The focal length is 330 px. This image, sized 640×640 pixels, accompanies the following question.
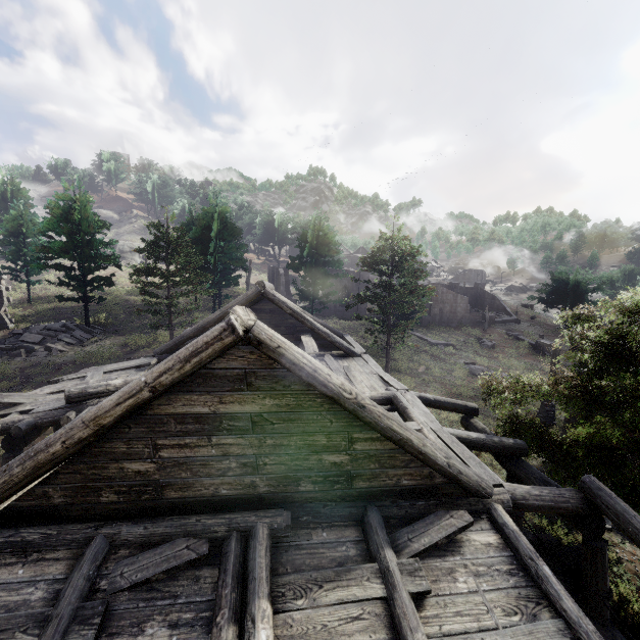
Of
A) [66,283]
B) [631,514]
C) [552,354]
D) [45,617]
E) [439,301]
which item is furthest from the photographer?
[439,301]

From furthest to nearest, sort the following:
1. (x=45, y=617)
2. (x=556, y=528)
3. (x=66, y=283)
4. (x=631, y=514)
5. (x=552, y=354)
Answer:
(x=66, y=283) > (x=552, y=354) > (x=556, y=528) > (x=631, y=514) > (x=45, y=617)

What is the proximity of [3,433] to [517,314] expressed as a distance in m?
63.4

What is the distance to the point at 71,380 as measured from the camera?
1155cm

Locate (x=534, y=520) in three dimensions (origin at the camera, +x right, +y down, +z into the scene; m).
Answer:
(8.02, 7.49, 12.20)

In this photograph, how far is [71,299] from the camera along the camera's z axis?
2475 cm

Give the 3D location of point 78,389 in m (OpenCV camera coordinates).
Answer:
(-6.56, 1.89, 8.86)

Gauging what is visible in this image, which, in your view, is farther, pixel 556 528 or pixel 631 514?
pixel 556 528

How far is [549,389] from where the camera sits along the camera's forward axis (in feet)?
30.4

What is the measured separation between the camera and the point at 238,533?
191 inches

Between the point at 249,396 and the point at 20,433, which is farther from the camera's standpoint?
the point at 20,433

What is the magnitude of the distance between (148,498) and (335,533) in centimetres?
295

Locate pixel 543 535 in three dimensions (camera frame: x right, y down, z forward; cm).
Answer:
(614, 592, 896)

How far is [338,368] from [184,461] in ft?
27.6

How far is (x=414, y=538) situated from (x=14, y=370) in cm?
2525

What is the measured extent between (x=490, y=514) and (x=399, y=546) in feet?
6.11

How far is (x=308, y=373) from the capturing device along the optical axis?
4.94 metres

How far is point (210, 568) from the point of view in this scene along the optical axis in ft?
14.7

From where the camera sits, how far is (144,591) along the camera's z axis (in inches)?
164

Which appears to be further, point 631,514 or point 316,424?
point 631,514

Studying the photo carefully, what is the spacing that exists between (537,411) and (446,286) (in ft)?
129

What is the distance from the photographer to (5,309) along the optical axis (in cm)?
2540

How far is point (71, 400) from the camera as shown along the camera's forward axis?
8754 mm
